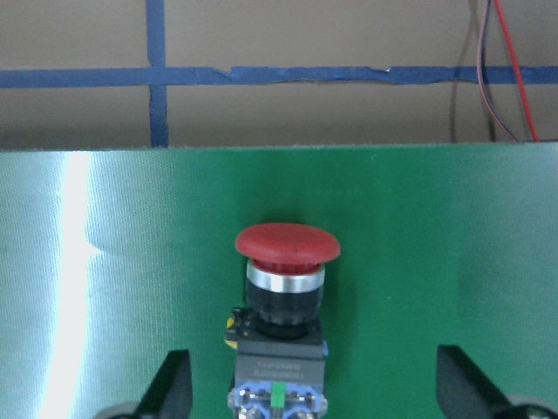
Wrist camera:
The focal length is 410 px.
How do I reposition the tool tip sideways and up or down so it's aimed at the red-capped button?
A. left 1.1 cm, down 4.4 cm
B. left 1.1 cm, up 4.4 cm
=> B. left 1.1 cm, up 4.4 cm
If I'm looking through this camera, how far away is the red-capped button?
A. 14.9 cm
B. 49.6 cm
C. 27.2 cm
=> A. 14.9 cm
